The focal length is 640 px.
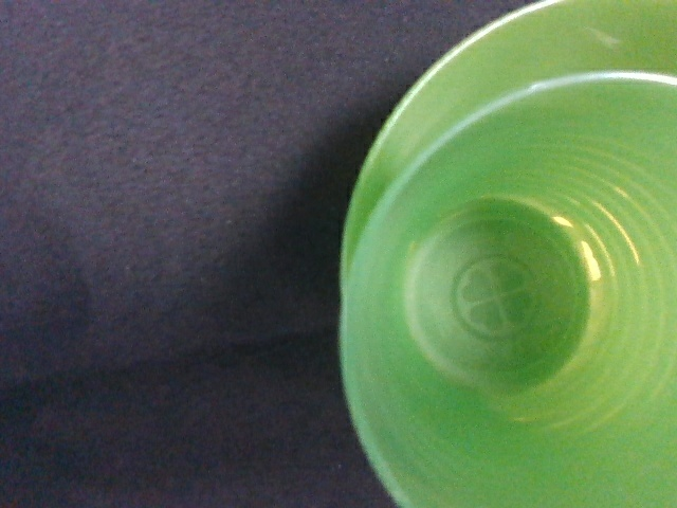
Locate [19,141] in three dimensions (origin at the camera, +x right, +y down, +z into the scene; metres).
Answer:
(-0.088, -0.031, 0.178)

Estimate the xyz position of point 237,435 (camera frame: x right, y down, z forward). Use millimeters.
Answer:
(-28, 49, 176)

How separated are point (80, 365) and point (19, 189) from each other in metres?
0.051

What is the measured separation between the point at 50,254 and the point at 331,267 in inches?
3.03

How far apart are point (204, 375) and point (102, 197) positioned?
0.056 metres

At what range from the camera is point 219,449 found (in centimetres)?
17.5

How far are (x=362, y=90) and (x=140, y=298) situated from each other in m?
0.083

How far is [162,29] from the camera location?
0.581 ft

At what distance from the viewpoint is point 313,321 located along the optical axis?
176 millimetres

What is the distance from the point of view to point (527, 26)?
135mm

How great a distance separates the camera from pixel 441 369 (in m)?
0.174

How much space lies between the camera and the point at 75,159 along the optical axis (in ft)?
0.583

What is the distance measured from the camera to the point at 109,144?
0.582ft

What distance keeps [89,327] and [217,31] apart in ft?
0.289

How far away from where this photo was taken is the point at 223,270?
0.177m

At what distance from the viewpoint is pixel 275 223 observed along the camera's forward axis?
176 millimetres

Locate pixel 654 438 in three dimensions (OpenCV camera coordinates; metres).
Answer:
(0.074, 0.043, 0.153)

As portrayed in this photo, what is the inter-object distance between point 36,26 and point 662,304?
0.182m
